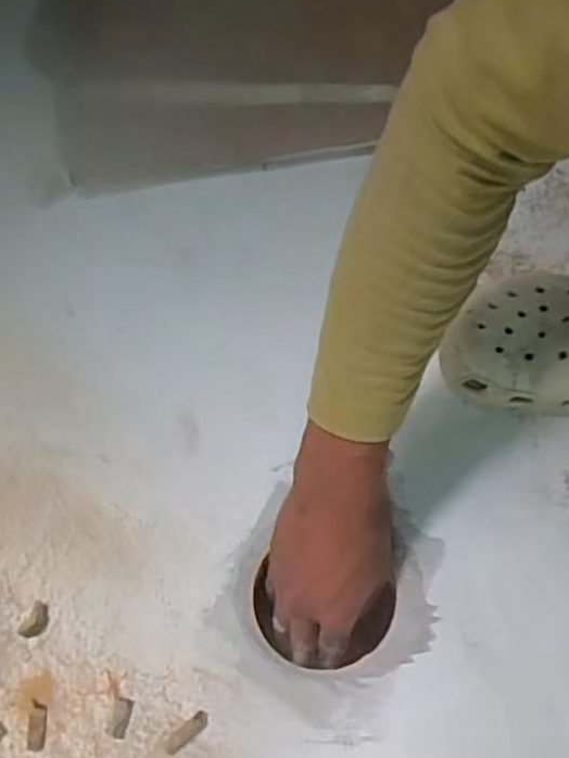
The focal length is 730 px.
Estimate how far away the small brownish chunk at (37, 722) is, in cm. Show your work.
Opposite edges: (38, 702), (34, 752)
Actual size ≈ 3.3 cm
Apparent size = √((38 - 34)² + (752 - 702)²) = 50 px
Distance from the camera = focal length × actual size / apparent size = 730 × 3.3 / 50 = 48.2 cm
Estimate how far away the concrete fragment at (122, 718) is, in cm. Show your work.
Opposite edges: (125, 697), (117, 739)
Actual size ≈ 2.8 cm
Apparent size = √((125 - 117)² + (739 - 697)²) = 43 px
Distance from the camera = focal length × actual size / apparent size = 730 × 2.8 / 43 = 47.5 cm
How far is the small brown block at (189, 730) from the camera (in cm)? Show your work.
Opposite edges: (165, 751), (207, 714)
Actual size ≈ 3.6 cm
Apparent size = √((207 - 165)² + (751 - 714)²) = 56 px
Distance from the camera = focal length × actual size / apparent size = 730 × 3.6 / 56 = 46.9 cm
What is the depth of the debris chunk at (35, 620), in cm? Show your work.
Opposite edges: (46, 604), (24, 639)
Actual size ≈ 2.9 cm
Apparent size = √((46 - 24)² + (639 - 604)²) = 41 px
Distance from the camera = focal length × actual size / apparent size = 730 × 2.9 / 41 = 51.6 cm
